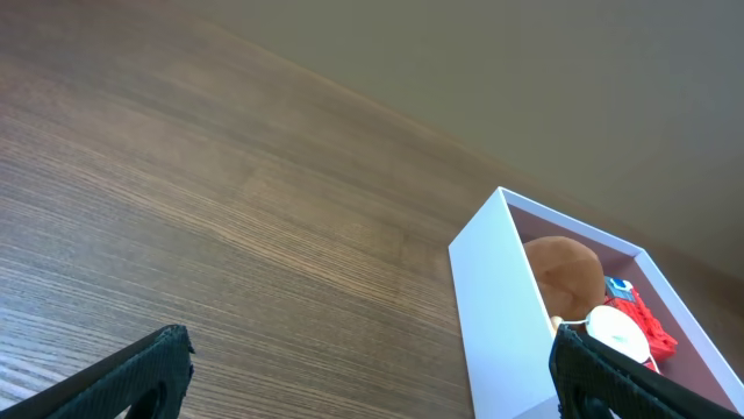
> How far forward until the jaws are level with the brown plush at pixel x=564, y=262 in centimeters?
20.5 cm
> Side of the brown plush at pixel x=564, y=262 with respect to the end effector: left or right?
Right
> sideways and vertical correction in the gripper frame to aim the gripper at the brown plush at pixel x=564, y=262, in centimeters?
Right by 16.8 cm; down by 11.3 cm
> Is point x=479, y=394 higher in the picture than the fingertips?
No
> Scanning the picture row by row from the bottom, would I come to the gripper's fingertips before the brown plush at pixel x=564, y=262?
Yes
